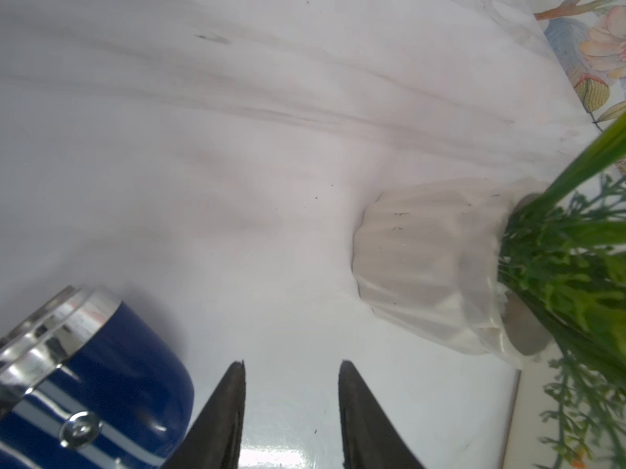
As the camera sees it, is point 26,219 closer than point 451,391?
Yes

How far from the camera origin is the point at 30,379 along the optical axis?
0.232 ft

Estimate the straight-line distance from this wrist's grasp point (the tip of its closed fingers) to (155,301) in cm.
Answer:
7.1

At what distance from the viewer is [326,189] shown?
0.540 feet

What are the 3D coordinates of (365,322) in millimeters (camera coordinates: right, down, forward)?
(35, 56, 185)

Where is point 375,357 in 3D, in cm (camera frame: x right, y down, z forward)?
(4.2, 8.0, 19.0)

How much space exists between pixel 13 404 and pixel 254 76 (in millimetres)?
153

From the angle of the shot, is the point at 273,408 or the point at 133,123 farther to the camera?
the point at 273,408

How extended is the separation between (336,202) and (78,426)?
0.483 ft

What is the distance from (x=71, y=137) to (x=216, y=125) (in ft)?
0.195

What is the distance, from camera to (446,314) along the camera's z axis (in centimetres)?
12.7

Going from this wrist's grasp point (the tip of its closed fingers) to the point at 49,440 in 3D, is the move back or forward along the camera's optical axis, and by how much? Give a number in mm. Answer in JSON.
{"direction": "back", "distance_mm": 22}

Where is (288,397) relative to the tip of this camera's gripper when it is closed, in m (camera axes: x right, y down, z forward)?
(-0.007, 0.040, 0.059)

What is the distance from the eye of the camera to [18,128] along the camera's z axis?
0.090 metres

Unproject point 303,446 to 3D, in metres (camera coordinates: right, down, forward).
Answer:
(-0.007, 0.119, 0.161)

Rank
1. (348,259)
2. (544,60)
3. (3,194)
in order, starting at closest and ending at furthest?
1. (3,194)
2. (348,259)
3. (544,60)

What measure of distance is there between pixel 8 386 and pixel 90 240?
5.1cm

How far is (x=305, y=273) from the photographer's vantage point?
0.158 metres

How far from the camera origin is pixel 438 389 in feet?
0.748

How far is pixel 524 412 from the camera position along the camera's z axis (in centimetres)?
27.8

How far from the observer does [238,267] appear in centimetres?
13.7

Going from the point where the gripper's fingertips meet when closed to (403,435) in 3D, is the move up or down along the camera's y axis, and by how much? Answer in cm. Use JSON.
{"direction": "down", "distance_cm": 9.3}

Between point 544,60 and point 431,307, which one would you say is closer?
point 431,307

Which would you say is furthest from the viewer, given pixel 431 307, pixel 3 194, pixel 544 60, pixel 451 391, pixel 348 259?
pixel 544 60

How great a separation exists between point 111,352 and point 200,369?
5.2 cm

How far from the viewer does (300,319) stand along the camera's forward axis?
6.19 inches

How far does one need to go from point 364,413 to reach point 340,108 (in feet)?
0.508
